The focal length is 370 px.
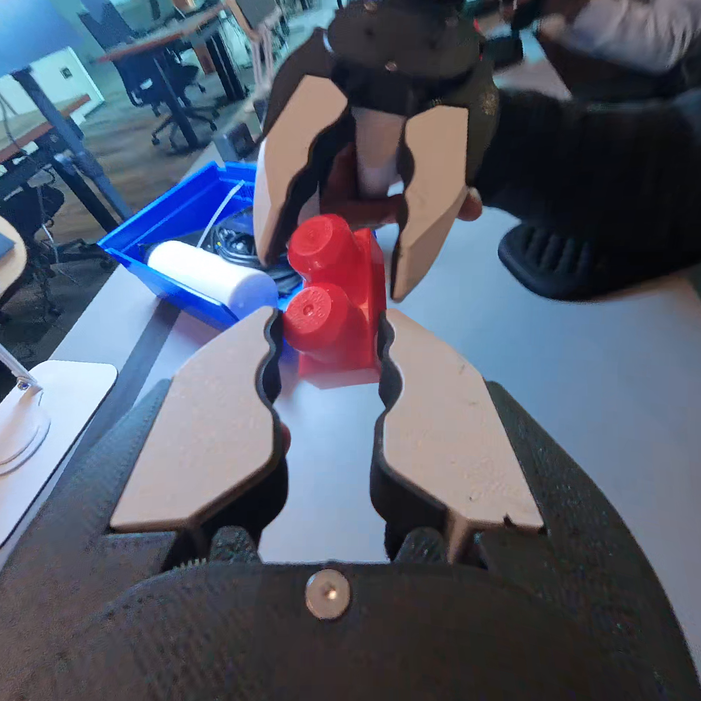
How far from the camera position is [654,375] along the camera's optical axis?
310 mm

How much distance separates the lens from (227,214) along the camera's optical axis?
1.958 ft

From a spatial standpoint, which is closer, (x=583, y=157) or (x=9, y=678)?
(x=9, y=678)

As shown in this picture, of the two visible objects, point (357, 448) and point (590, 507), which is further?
point (357, 448)

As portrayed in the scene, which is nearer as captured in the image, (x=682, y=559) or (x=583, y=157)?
(x=682, y=559)

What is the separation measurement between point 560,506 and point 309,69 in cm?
19.3

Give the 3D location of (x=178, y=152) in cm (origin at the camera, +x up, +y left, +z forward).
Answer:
(172.5, 150.4, 309.2)

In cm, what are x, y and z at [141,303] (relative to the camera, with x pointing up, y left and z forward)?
(7.2, 31.9, 54.3)

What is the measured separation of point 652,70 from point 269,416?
1.146m

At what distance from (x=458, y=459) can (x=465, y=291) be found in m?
0.360

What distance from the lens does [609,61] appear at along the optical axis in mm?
824

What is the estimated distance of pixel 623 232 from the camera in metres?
0.316

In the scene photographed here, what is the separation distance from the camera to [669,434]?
28.2 cm

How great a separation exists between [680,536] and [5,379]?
2303mm

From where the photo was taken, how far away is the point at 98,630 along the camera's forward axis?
0.149 ft

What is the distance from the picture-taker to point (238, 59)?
435.7 cm

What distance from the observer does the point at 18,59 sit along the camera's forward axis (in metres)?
0.465

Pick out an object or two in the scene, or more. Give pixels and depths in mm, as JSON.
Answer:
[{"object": "table", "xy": [536, 375], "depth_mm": 332}]
